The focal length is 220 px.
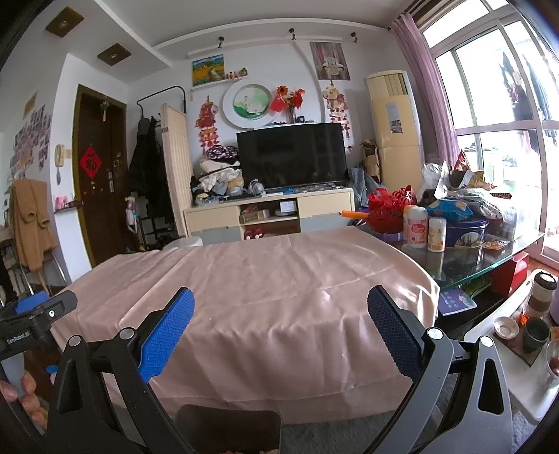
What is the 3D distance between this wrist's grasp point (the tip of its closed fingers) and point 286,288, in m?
0.286

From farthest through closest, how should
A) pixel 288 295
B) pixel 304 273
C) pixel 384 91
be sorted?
pixel 384 91 > pixel 304 273 > pixel 288 295

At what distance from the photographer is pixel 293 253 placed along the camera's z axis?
1.947 ft

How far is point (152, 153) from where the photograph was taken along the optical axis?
2.019 metres

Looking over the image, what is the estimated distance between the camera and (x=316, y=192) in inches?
68.31

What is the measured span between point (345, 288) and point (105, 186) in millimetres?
2802

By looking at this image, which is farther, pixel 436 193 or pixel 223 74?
pixel 223 74

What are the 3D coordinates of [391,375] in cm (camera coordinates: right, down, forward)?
(20.5, 26.5, 28.6)

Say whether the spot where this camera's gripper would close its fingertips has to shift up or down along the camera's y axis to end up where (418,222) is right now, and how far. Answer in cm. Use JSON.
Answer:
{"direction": "up", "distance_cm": 5.5}

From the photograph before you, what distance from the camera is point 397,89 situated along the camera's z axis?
4.970 feet

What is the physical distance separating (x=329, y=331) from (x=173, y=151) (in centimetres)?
191.0

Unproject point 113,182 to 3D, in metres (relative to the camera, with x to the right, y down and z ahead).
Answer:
(-2.114, -0.608, 2.097)

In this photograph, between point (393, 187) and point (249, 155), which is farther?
point (249, 155)

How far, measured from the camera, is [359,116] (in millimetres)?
2076

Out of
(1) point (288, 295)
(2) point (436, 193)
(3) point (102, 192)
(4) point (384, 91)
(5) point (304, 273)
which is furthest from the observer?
(3) point (102, 192)

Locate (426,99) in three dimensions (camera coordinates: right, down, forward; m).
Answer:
(1.463, -1.306, 1.466)

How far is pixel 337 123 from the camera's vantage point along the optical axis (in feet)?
6.685

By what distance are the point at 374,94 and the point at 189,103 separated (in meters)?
2.027

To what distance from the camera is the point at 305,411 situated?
30.5 centimetres

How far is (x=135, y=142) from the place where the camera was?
208.7 centimetres

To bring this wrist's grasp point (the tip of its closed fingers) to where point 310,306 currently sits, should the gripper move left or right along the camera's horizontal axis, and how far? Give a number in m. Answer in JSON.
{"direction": "right", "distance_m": 0.049}

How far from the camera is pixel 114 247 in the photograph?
2016mm

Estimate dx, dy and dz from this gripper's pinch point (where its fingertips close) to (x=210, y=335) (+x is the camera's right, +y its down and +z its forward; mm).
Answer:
(-106, 124, 159)

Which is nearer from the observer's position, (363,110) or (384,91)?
(384,91)

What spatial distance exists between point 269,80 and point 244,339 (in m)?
2.512

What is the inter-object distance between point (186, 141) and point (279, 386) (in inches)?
89.21

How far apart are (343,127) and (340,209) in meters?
1.033
